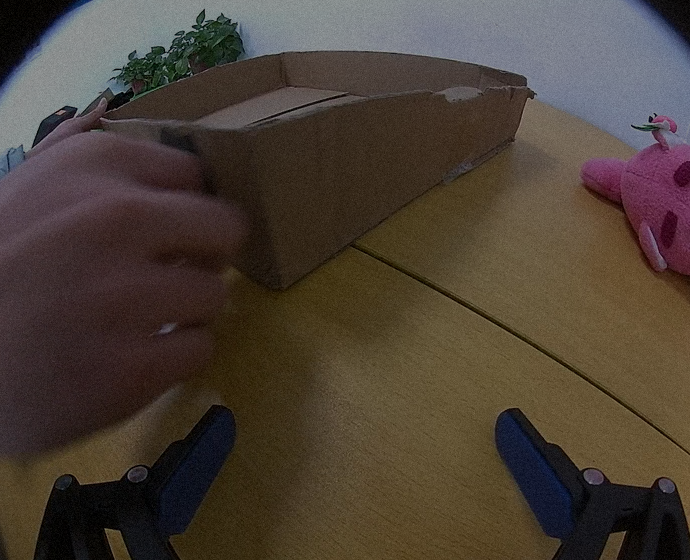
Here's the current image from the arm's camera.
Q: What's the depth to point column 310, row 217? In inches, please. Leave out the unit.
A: 5.8
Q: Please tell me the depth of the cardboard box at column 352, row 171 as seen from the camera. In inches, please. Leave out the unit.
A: 5.9
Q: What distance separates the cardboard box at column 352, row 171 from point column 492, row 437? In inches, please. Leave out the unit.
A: 5.5
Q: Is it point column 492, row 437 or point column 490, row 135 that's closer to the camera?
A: point column 492, row 437
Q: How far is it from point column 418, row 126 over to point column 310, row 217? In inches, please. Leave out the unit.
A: 3.4
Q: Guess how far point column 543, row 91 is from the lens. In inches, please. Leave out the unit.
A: 22.5
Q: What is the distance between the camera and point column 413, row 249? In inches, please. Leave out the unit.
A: 7.2
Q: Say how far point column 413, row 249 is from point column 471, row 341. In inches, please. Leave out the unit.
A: 2.7
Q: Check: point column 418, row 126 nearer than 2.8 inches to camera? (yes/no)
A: no
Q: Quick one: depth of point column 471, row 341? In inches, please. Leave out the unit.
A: 5.5
